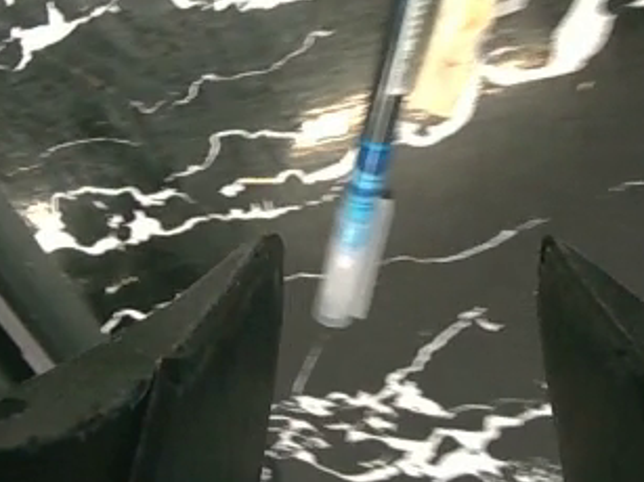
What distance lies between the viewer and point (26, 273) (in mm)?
277

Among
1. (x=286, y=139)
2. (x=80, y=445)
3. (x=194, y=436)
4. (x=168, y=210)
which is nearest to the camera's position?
(x=80, y=445)

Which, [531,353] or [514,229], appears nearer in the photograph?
[514,229]

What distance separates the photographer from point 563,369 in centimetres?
12.3

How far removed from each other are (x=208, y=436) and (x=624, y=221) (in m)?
0.170

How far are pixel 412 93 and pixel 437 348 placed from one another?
0.104 meters

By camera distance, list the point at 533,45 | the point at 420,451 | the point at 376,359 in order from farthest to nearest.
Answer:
the point at 420,451
the point at 376,359
the point at 533,45

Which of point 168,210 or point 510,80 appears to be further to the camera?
point 168,210

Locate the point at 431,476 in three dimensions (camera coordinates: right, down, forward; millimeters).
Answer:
(41, 88, 315)

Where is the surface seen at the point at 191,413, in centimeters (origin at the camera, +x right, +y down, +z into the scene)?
(-1.4, 1.9, 9.5)

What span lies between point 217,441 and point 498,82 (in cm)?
14.0

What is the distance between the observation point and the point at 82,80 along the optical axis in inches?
9.02

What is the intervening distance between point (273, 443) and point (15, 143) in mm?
141

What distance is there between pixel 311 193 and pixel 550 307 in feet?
0.392

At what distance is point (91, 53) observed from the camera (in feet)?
0.733

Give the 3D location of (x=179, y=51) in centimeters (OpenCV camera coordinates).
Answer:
(-3.8, -5.1, 22.0)

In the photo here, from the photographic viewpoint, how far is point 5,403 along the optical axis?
85mm

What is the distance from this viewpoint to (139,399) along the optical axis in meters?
0.084

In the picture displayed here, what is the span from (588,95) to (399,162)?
5.6cm

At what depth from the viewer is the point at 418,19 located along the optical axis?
0.197 metres

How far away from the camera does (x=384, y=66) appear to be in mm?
214

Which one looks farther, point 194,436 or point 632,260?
point 632,260

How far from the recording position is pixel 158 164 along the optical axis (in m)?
0.243
